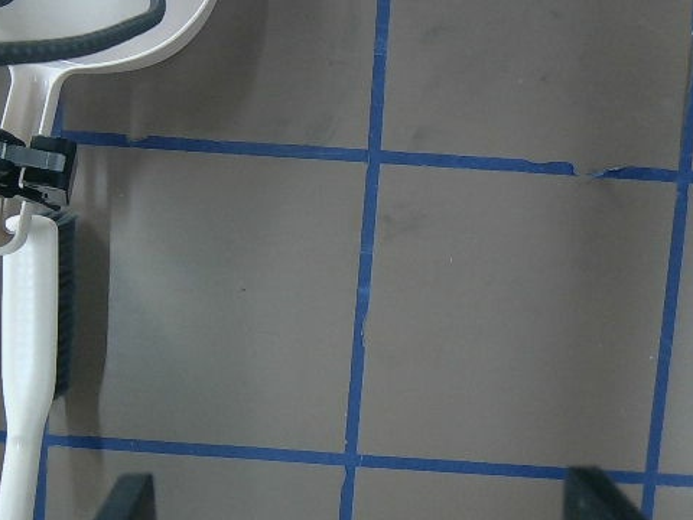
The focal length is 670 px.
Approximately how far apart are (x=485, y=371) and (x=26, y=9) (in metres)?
0.447

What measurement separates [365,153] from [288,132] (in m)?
0.062

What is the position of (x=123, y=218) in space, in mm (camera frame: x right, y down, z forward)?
(-172, -32, 505)

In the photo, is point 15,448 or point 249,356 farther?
point 249,356

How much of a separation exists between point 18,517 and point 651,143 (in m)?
0.531

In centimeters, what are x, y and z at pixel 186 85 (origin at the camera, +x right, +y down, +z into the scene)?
(-12.1, -13.2, 49.6)

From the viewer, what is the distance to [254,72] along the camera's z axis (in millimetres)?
498

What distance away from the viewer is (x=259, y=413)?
1.724 feet

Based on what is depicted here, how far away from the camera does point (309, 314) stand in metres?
0.519

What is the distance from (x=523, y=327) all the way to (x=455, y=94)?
0.610 ft

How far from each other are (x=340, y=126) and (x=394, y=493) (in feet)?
0.953

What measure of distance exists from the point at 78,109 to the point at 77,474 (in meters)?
0.287

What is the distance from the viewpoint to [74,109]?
1.622ft

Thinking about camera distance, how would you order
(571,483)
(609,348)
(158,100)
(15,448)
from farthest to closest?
(609,348), (158,100), (15,448), (571,483)

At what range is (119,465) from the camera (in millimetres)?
525

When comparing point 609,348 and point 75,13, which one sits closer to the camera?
point 75,13

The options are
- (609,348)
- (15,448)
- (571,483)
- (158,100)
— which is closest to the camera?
(571,483)

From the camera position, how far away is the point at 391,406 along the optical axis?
1.735 ft

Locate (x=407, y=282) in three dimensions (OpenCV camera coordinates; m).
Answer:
(0.047, 0.017, 0.519)

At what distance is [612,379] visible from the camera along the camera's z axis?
53.3cm

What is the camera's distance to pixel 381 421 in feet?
1.738

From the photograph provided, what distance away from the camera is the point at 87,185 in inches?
19.73
